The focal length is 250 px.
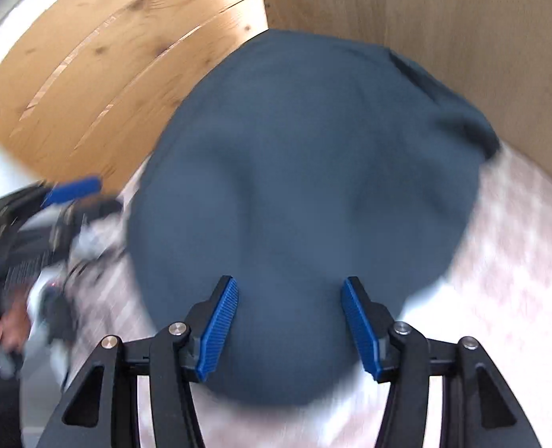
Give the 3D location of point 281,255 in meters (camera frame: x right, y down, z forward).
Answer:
(0.003, 0.018, 0.135)

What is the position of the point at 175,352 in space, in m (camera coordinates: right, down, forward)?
(-0.032, 0.041, 0.065)

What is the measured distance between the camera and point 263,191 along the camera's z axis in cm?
14.4

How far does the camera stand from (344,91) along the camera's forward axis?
0.557ft

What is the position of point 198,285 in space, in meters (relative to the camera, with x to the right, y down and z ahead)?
(-0.044, 0.035, 0.131)

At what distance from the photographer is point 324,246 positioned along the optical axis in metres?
0.139

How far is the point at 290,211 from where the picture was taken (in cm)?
14.1

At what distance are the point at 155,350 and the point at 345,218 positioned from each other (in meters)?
0.126

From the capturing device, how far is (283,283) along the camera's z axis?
0.130 meters

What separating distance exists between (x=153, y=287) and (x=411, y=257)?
0.167 metres

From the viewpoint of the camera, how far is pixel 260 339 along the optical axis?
11.9cm

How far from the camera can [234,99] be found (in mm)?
160

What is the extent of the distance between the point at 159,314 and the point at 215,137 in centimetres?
11.8

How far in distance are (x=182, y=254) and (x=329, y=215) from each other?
92mm

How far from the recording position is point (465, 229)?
0.463ft

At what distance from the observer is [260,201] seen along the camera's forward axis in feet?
0.469

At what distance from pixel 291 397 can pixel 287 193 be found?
0.120m

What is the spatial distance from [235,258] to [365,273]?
78mm
